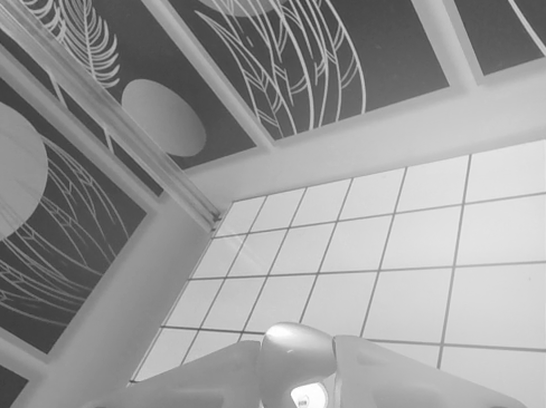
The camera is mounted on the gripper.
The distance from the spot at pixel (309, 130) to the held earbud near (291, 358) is 65.4 cm.
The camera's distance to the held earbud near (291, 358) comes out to 9.1 cm.
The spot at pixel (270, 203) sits 86.0 cm from the camera.
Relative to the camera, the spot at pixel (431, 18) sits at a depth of 51.8 cm.
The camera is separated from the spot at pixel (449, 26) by 51.7 cm.
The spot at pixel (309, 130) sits 72.4 cm from the camera.
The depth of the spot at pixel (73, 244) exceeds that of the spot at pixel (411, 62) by 21.1 cm.
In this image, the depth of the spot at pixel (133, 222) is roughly 87.6 cm.
